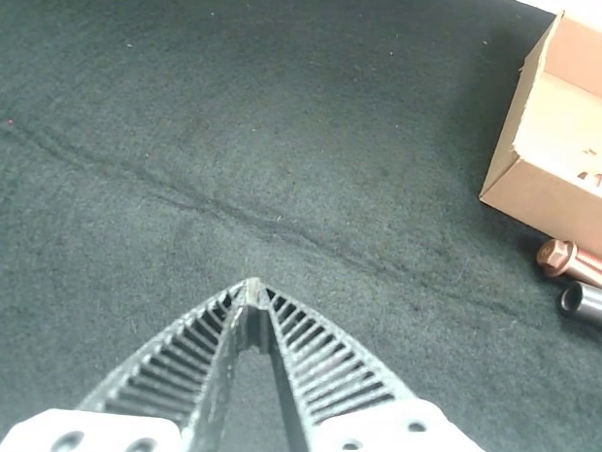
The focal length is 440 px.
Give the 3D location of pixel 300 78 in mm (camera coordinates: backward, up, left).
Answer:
(-251, 84, 0)

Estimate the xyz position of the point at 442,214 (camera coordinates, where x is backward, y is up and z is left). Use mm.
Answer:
(-222, 6, -70)

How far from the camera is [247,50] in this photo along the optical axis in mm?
255

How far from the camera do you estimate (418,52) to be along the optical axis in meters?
0.28

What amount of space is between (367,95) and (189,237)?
0.14 metres

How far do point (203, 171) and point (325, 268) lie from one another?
7.3cm

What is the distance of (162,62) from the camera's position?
235 millimetres

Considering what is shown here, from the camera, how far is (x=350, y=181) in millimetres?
220

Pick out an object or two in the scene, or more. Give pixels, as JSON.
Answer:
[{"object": "copper bolt", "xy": [573, 262]}, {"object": "sleeve", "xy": [585, 304]}]

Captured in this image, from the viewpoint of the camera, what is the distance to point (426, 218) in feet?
0.72

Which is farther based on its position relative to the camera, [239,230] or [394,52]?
[394,52]

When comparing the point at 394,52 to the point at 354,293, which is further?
the point at 394,52

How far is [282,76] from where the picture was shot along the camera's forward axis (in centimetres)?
24.9

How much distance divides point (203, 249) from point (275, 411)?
0.07m

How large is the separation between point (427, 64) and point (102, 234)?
0.711ft

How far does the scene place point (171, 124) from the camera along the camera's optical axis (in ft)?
0.71

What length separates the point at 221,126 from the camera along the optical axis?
0.22 metres
